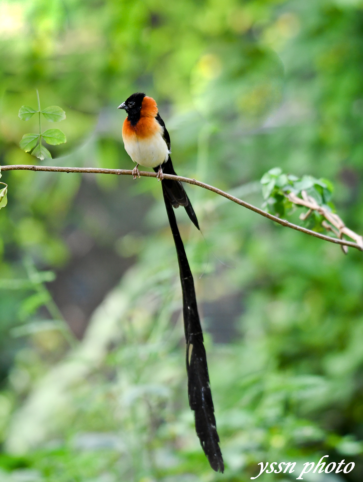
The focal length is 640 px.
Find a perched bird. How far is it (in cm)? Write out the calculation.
Pixel: (157, 155)
Edges: (137, 92), (221, 471)
Span in pixels = sqrt((221 - 137)^2 + (471 - 92)^2) = 388 px
True span ≈ 34.9 cm
Depth = focal length * true span / span in pixels = 640 * 34.9 / 388 = 57.6 cm
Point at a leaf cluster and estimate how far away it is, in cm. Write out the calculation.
Pixel: (296, 186)
Edges: (261, 183), (333, 204)
Span in pixels = sqrt((333 - 261)^2 + (204 - 183)^2) = 75 px
True span ≈ 7.7 cm
Depth = focal length * true span / span in pixels = 640 * 7.7 / 75 = 65.7 cm
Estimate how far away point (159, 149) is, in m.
0.617
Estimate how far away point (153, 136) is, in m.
0.610
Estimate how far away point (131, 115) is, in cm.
60.5
